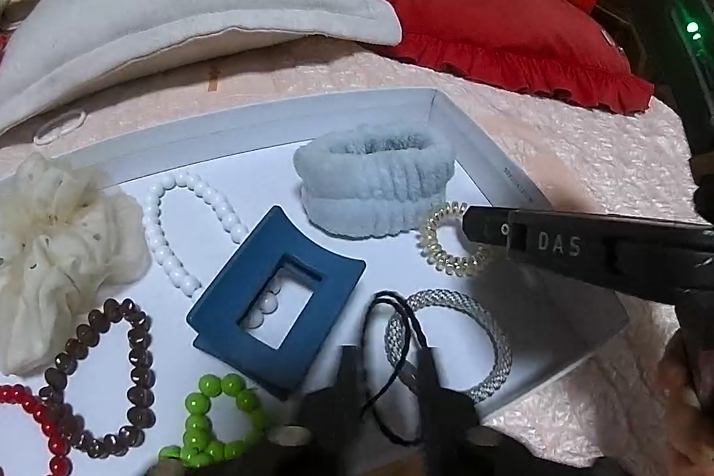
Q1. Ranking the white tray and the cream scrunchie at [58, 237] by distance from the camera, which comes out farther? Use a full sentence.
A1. Of the white tray and the cream scrunchie at [58, 237], the more remote from the camera is the white tray.

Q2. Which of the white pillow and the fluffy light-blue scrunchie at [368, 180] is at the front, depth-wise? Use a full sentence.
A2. Looking at the white pillow and the fluffy light-blue scrunchie at [368, 180], what sits nearer the lens is the fluffy light-blue scrunchie.

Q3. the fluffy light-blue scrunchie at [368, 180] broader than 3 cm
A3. yep

